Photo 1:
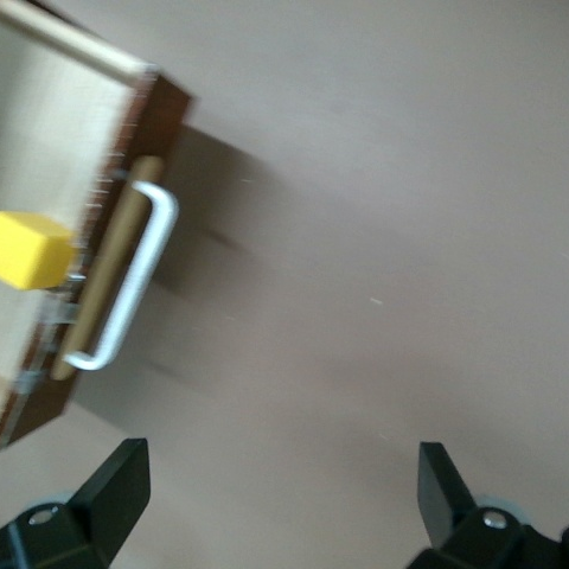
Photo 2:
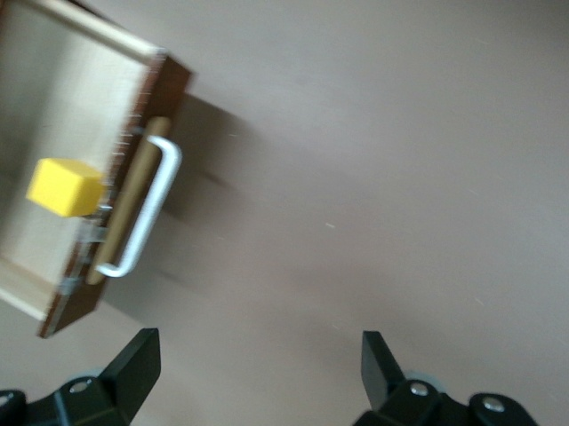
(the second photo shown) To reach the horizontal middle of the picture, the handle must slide right.
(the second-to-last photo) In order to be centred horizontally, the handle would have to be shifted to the right.
